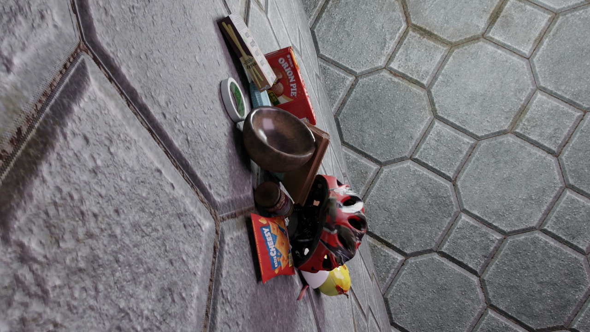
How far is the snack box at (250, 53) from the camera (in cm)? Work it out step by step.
Endpoints: (227, 16), (269, 88)
Real size ≈ 20.3 cm
Size in pixels = sqrt((269 - 227)^2 + (88 - 16)^2) = 83 px
Focal length ≈ 420 px
Depth = focal length * real size / size in pixels = 420 * 20.3 / 83 = 102.7 cm
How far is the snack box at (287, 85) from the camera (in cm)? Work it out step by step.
Endpoints: (287, 47), (313, 125)
Real size ≈ 23.9 cm
Size in pixels = sqrt((313 - 287)^2 + (125 - 47)^2) = 82 px
Depth = focal length * real size / size in pixels = 420 * 23.9 / 82 = 122.4 cm
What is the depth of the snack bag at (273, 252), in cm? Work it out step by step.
Endpoints: (251, 213), (264, 283)
Real size ≈ 14.2 cm
Size in pixels = sqrt((264 - 251)^2 + (283 - 213)^2) = 71 px
Depth = focal length * real size / size in pixels = 420 * 14.2 / 71 = 84.0 cm
